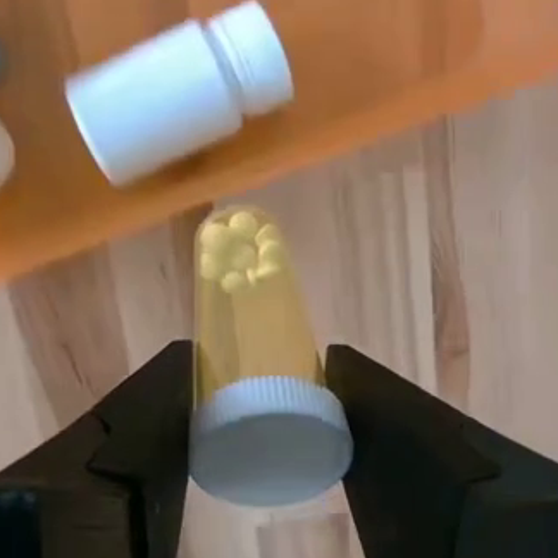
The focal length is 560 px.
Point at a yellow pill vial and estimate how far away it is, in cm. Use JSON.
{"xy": [271, 446], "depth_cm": 8.3}
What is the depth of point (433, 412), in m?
0.08
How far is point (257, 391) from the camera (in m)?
0.08
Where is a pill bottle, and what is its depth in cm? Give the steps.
Position in the image: (164, 100)
Opposite edges: (83, 138), (280, 43)
Size in pixels = sqrt((280 - 83)^2 + (138 - 43)^2) = 219 px
Actual size ≈ 7.1 cm
Distance = focal length * actual size / size in pixels = 560 * 7.1 / 219 = 18.2 cm
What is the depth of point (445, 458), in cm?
6.5
